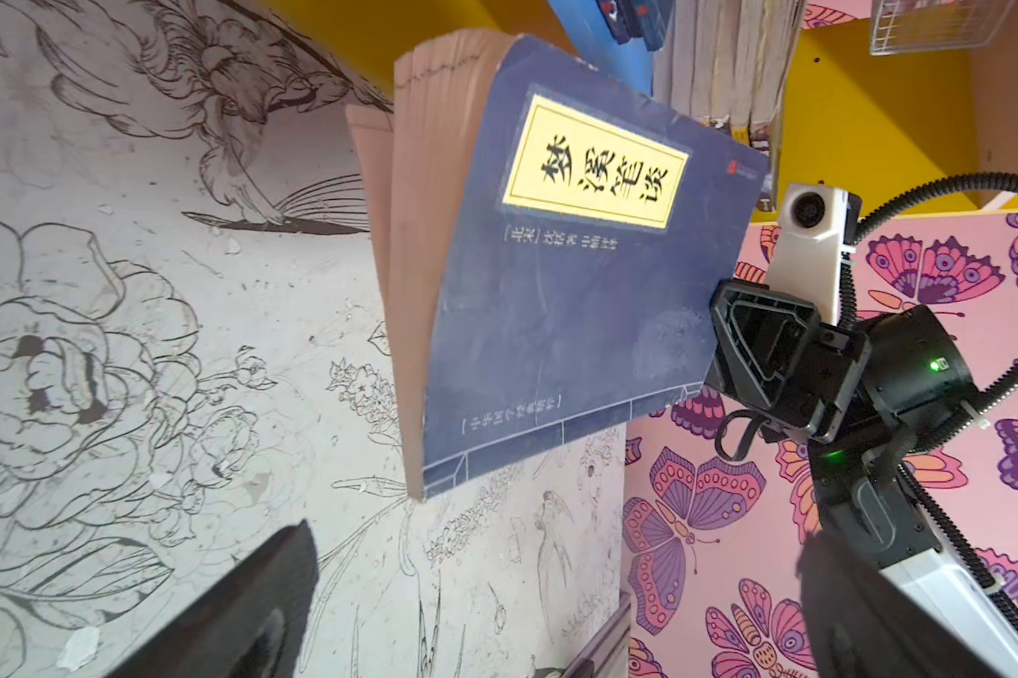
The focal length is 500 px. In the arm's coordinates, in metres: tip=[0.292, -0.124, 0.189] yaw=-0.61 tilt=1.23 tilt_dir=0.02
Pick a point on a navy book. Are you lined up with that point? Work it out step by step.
Navy book: pixel (570, 213)
Going straight down, the gripper lands at: (46, 467)
Offset right in the image ~ 0.061 m
Offset up in the image ~ 0.079 m
Image right, in the arm's axes = (cos(yaw), sin(yaw)) = (cos(-0.61), sin(-0.61)) = (0.820, -0.573)
Image up, in the arm's axes = (-sin(yaw), cos(yaw)) = (0.573, 0.820)
Move = offset right * image right + offset up * image up = 0.061 * (0.820, -0.573) + 0.079 * (0.573, 0.820) = (0.095, 0.030) m
New position = tip + move = (0.292, -0.124) + (0.095, 0.030) = (0.387, -0.094) m
Distance to move = sqrt(0.095**2 + 0.030**2) = 0.100 m
Lined up (within 0.02 m)? 0.100 >= 0.02, so no
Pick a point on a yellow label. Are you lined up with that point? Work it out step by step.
Yellow label: pixel (590, 170)
Going straight down, the gripper lands at: (46, 467)
Offset right in the image ~ 0.062 m
Offset up in the image ~ 0.092 m
Image right, in the arm's axes = (cos(yaw), sin(yaw)) = (cos(-0.61), sin(-0.61)) = (0.820, -0.573)
Image up, in the arm's axes = (-sin(yaw), cos(yaw)) = (0.573, 0.820)
Move = offset right * image right + offset up * image up = 0.062 * (0.820, -0.573) + 0.092 * (0.573, 0.820) = (0.104, 0.040) m
New position = tip + move = (0.292, -0.124) + (0.104, 0.040) = (0.396, -0.084) m
Distance to move = sqrt(0.104**2 + 0.040**2) = 0.111 m
Lined up (within 0.02 m)? 0.111 >= 0.02, so no
